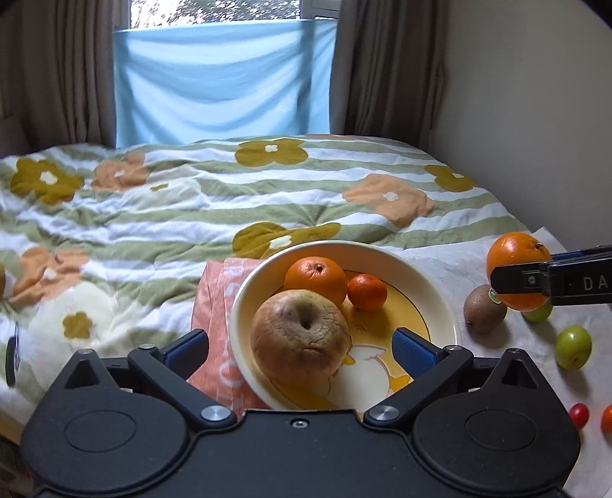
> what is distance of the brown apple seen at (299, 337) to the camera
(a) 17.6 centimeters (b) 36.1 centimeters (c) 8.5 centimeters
a
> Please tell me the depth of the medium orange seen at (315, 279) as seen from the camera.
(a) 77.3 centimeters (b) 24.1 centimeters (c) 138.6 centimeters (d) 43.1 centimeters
b
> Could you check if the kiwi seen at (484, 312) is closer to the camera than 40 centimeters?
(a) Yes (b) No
a
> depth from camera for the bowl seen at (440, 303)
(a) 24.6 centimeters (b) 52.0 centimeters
a
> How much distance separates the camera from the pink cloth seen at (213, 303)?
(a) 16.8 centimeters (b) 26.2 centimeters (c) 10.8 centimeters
b
